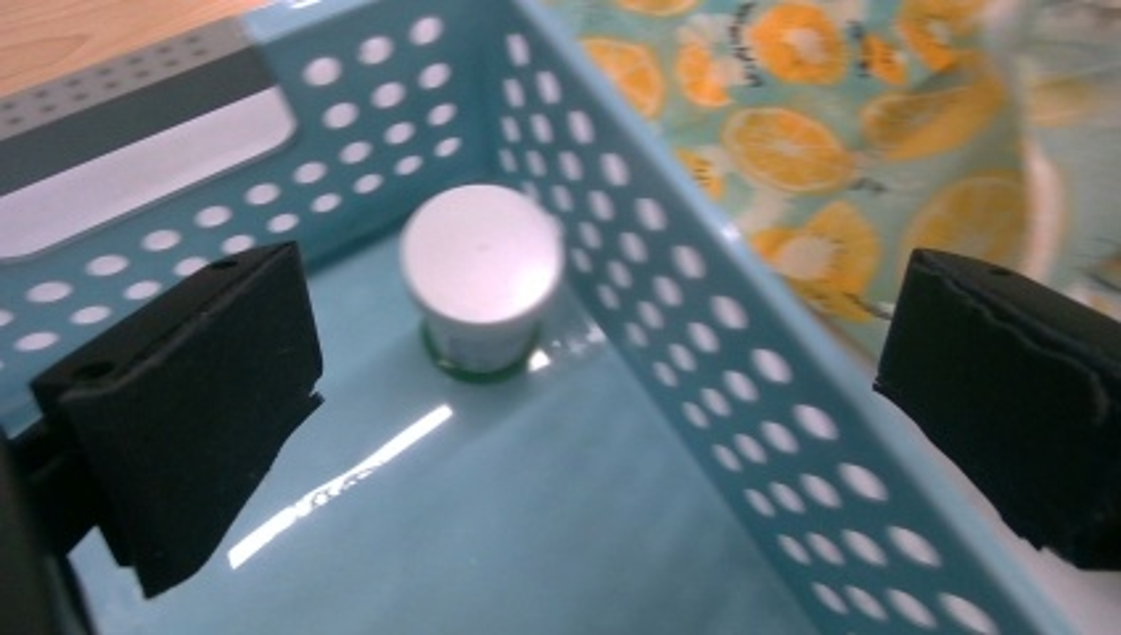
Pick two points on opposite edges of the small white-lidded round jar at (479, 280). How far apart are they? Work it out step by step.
Actual size ≈ 3.9 cm
Edge pixels: (405, 280), (559, 280)
Size in the image = 559 - 405 = 154 px
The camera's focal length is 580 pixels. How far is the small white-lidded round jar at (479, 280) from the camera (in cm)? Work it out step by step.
Distance from the camera = focal length · actual size / size in the image = 580 · 3.9 / 154 = 14.7 cm
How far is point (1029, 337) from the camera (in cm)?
6.5
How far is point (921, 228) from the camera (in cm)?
18.0
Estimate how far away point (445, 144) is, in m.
0.195
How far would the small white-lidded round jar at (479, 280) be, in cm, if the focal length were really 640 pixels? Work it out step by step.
Distance from the camera = focal length · actual size / size in the image = 640 · 3.9 / 154 = 16.2 cm
